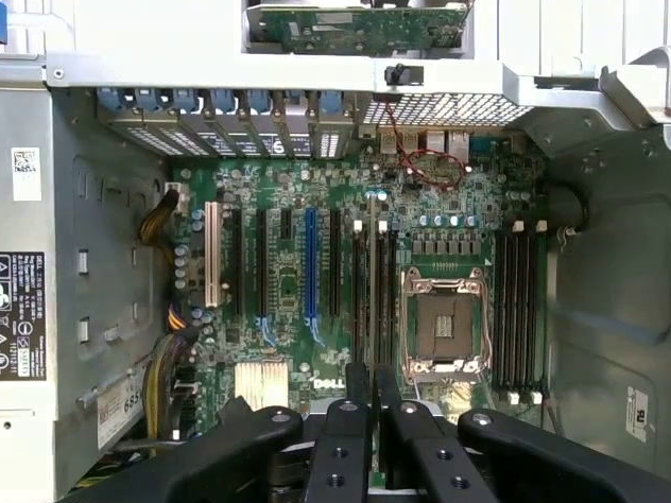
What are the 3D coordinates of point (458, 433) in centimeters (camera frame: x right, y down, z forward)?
(3.0, 4.4, 10.0)

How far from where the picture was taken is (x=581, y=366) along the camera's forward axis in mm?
326

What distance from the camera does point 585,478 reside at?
0.079 meters

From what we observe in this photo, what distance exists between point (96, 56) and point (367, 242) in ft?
0.752

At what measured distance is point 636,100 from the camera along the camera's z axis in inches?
8.64

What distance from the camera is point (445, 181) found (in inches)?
14.16

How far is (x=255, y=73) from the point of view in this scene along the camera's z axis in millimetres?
204

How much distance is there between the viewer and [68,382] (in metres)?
0.220

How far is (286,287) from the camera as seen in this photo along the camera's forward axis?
358 millimetres

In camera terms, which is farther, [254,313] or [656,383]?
[254,313]

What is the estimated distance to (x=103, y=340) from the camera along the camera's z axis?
0.841 feet

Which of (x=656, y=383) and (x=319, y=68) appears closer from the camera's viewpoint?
(x=319, y=68)

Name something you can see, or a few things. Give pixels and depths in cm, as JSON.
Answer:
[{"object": "processor socket", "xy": [447, 329], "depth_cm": 36.5}]

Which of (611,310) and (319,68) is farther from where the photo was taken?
(611,310)

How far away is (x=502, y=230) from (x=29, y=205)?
1.105 ft

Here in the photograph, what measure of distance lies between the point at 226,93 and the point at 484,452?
21.2cm

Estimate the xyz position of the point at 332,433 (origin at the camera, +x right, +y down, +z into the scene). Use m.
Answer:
(-0.001, 0.041, 0.094)

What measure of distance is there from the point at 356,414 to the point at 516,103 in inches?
7.58
